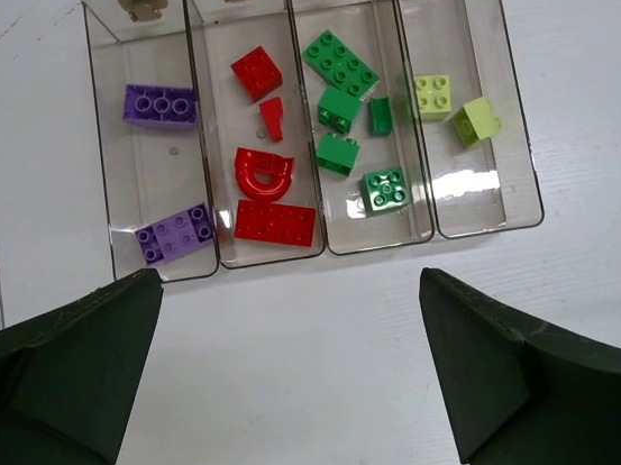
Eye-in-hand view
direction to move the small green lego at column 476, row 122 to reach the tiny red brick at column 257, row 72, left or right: left
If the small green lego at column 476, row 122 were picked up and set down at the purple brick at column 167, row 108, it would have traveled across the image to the left.
